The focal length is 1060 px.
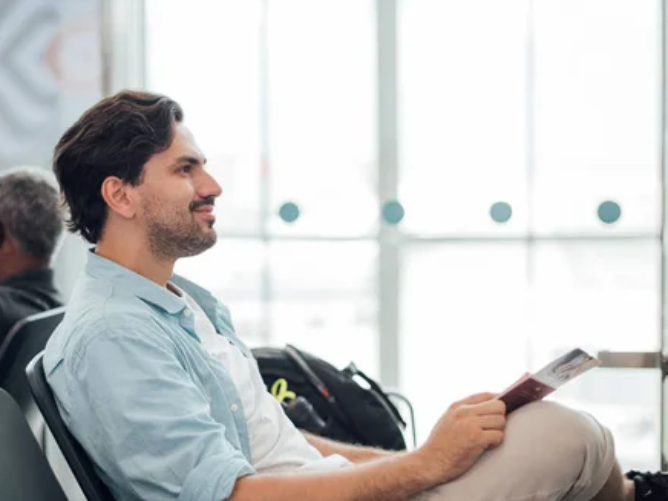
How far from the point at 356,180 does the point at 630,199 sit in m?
0.82

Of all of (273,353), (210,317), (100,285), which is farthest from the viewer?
(273,353)

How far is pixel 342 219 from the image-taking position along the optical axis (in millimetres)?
3281

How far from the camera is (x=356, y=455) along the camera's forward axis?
6.89ft

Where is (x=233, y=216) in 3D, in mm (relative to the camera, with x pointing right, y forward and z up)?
(-315, 3318, 106)

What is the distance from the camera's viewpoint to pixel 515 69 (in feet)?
10.6

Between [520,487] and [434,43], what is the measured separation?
1925 millimetres

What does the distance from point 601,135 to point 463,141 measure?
41 cm

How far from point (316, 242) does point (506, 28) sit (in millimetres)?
865

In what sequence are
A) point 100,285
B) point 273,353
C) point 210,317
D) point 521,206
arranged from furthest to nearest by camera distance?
point 521,206, point 273,353, point 210,317, point 100,285

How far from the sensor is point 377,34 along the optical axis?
3.23 m

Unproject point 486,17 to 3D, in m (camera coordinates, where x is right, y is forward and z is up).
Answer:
(0.46, 3.23, 0.70)

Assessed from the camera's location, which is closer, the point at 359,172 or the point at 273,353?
the point at 273,353

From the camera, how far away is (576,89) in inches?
127

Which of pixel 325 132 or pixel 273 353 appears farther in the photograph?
pixel 325 132

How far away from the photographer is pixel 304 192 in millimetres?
3304

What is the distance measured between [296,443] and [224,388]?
0.67 feet

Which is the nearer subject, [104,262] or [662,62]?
[104,262]

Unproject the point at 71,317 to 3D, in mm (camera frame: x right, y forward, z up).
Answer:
(-423, 1689, -109)

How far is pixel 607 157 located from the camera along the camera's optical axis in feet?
10.5

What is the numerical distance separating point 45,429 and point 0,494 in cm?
175

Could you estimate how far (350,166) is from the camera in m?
3.28

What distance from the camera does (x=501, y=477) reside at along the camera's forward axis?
1571 millimetres
